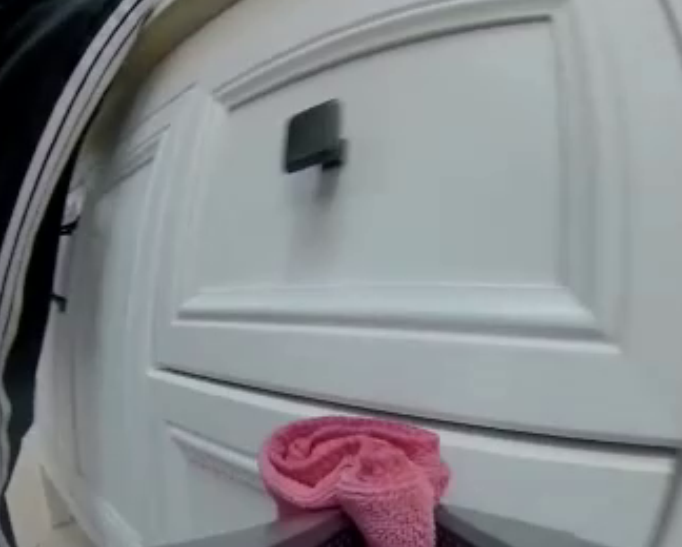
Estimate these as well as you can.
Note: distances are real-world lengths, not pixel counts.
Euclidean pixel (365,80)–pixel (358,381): 0.144 meters
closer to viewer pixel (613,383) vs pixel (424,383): pixel (613,383)
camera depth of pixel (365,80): 0.157 meters
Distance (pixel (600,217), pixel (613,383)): 0.056 meters
